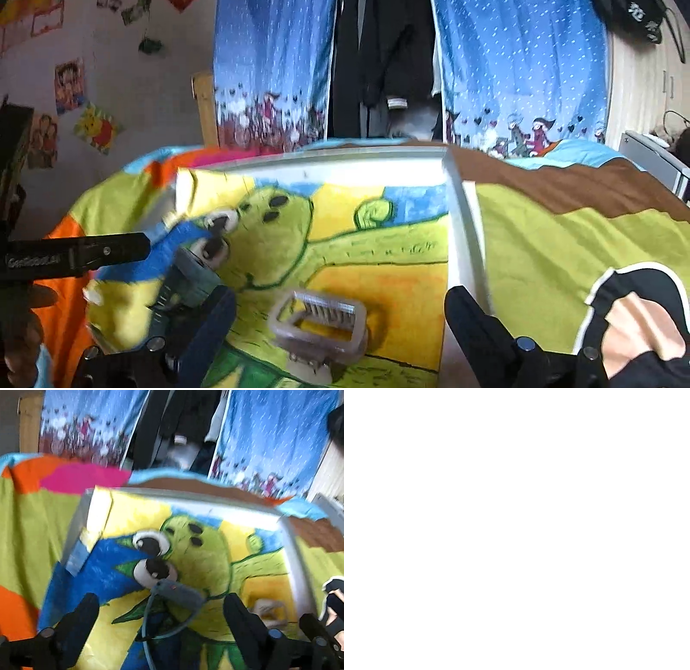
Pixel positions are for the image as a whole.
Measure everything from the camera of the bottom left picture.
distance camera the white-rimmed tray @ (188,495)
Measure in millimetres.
approximately 280 millimetres
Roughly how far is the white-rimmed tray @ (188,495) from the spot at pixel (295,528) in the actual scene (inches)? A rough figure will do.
approximately 12 inches
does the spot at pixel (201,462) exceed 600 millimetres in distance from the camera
yes
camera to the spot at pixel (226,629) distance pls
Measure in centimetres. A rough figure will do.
approximately 20 centimetres
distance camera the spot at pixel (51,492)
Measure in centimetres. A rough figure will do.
approximately 29 centimetres
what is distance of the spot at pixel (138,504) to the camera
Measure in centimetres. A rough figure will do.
approximately 26 centimetres
